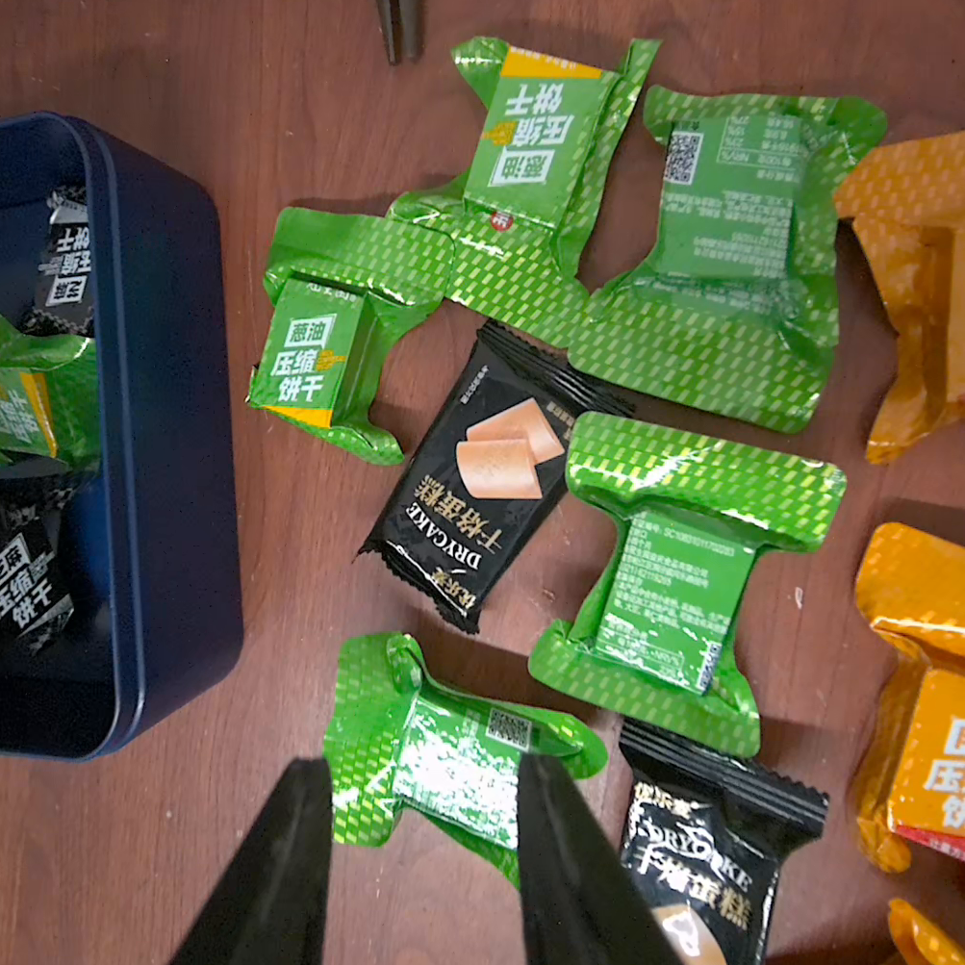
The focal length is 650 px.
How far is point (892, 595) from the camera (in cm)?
16.9
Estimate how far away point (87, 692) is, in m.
0.246
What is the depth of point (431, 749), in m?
0.199
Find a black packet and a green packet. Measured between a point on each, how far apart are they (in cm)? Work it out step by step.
Black packet: at (449, 539), depth ≈ 19.8 cm
Green packet: at (705, 502), depth ≈ 18.1 cm
Difference across the image ≈ 7.2 cm
Depth difference = 19.8 − 18.1 = 1.7 cm
Distance = √(difference across the image² + depth difference²) = √(7.2² + 1.7²) = 7.4 cm
